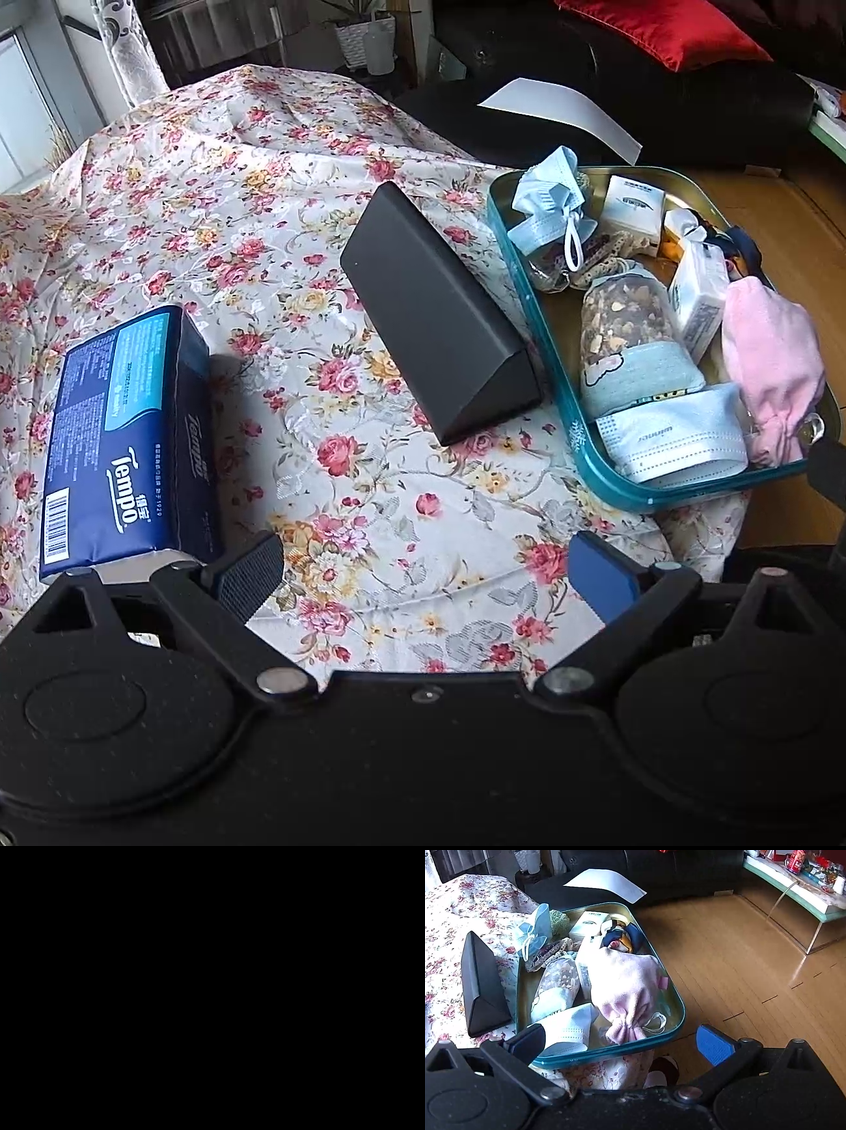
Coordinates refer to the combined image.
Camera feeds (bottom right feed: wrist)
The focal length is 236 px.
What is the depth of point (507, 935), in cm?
41.1
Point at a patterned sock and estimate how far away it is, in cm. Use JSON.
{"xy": [557, 981], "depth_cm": 28.9}
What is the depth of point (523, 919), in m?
0.44
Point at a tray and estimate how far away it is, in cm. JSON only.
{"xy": [679, 1009], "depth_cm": 26.6}
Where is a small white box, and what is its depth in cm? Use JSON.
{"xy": [588, 924], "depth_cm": 39.9}
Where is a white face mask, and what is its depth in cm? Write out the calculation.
Location: (569, 1028)
Edges: (564, 1009), (573, 1053)
Size in the image = √((573 - 564)² + (1053 - 1009)²) = 45 px
True size ≈ 4.5 cm
Distance from the camera = focal length · true size / size in the image = 236 · 4.5 / 45 = 23.6 cm
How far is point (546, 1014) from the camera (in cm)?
25.5
